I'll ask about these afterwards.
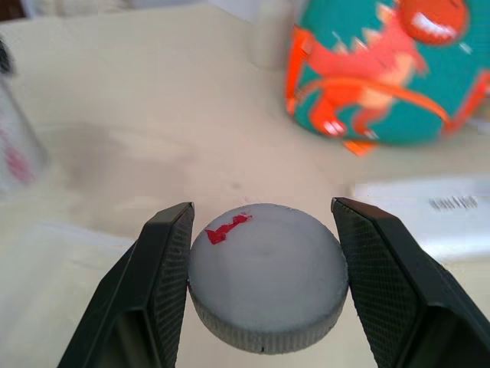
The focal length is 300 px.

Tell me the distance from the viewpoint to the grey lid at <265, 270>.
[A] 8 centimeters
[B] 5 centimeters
A
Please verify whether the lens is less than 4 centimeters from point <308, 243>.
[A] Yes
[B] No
B
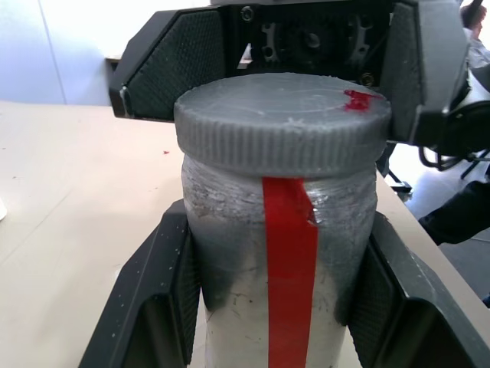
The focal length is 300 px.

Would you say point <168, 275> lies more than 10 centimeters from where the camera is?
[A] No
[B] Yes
A
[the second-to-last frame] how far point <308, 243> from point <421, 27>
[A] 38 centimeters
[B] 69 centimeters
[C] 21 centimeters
A
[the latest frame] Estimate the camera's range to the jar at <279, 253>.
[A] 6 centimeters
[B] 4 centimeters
A
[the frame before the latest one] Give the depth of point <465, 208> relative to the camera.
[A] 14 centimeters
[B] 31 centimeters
B
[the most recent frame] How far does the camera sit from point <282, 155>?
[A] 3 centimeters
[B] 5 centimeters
B
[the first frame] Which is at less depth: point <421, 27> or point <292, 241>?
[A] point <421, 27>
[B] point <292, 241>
B
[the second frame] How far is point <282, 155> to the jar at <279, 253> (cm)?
2 centimeters
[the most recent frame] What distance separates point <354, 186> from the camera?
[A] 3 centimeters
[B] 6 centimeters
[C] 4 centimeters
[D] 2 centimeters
B
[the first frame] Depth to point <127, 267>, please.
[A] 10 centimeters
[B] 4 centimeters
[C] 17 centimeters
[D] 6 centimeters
D
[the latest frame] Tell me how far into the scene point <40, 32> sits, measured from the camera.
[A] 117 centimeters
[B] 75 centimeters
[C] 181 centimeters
B
